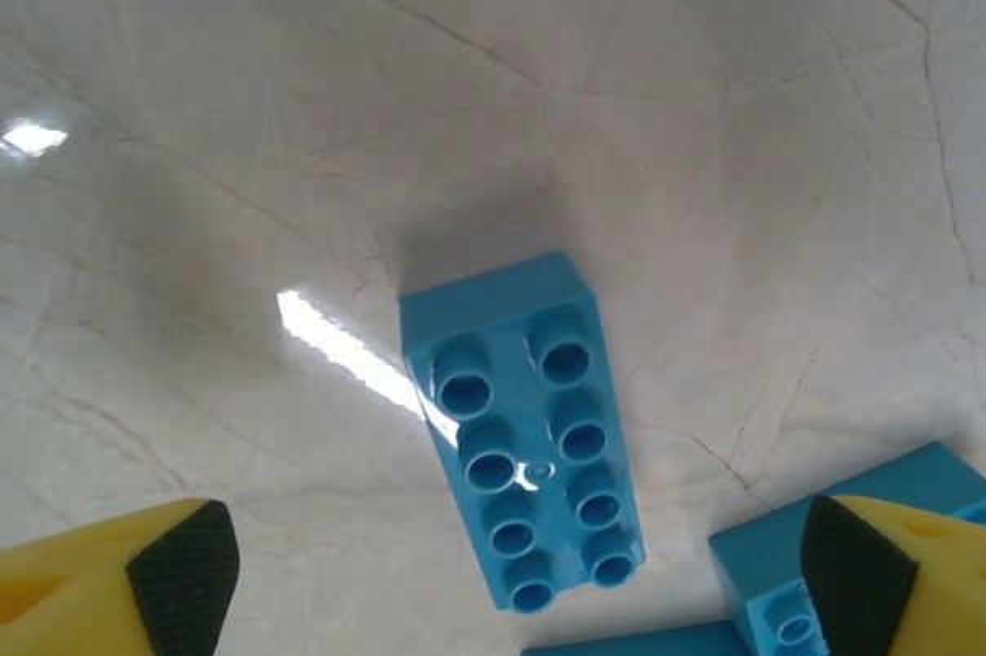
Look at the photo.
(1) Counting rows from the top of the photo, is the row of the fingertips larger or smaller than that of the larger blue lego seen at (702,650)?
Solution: smaller
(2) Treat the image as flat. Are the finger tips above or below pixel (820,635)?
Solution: above
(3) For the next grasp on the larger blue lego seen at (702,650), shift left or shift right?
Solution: right
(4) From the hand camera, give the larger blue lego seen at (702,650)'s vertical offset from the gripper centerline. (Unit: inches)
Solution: 3.3 inches down
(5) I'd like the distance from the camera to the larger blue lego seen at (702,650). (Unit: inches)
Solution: 6.5 inches
